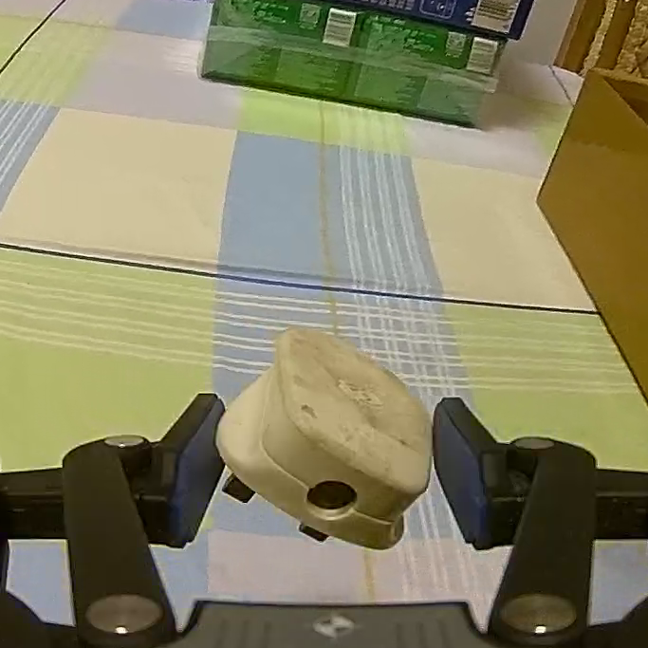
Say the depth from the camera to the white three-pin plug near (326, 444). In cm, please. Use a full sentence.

The range from the camera to the white three-pin plug near (326, 444) is 12.8 cm.

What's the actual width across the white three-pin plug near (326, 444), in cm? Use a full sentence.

A gripper closing on the white three-pin plug near (326, 444) needs an opening of about 4.0 cm.

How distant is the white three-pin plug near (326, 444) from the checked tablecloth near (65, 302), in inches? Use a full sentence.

In the real scene, the checked tablecloth near (65, 302) and the white three-pin plug near (326, 444) are separated by 11.4 in, point to point.

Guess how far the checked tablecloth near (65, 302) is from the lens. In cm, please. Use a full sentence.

In camera coordinates, the checked tablecloth near (65, 302) has a depth of 37.7 cm.

